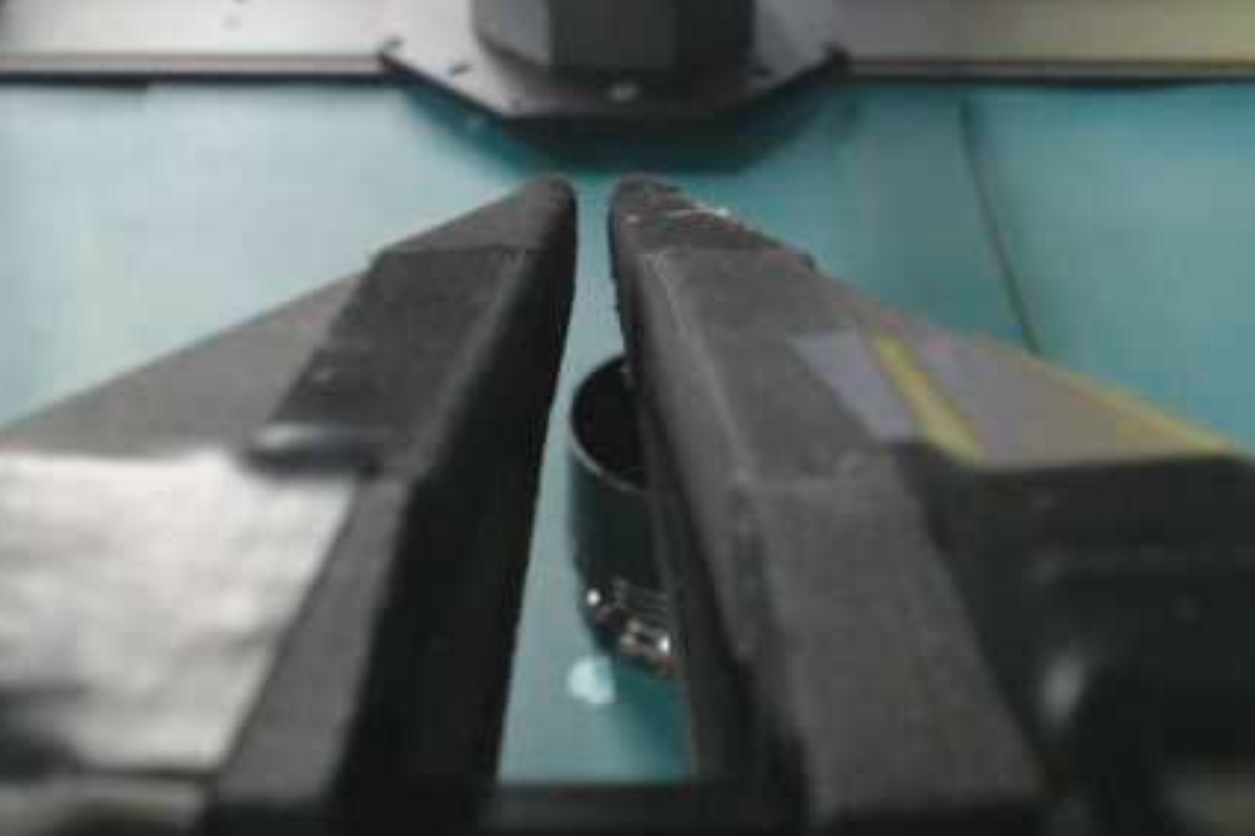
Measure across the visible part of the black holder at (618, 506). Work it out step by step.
True size ≈ 8.0 cm
Edges: (588, 374), (632, 664)
Size in the image = sqrt((632 - 588)^2 + (664 - 374)^2) = 293 px
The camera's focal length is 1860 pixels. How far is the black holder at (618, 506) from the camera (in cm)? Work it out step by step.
Depth = focal length * true size / size in the image = 1860 * 8.0 / 293 = 50.8 cm
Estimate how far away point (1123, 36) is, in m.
0.892
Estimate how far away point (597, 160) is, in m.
0.769
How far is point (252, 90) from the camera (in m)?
0.824
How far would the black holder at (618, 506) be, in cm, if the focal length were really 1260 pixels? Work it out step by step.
Depth = focal length * true size / size in the image = 1260 * 8.0 / 293 = 34.4 cm
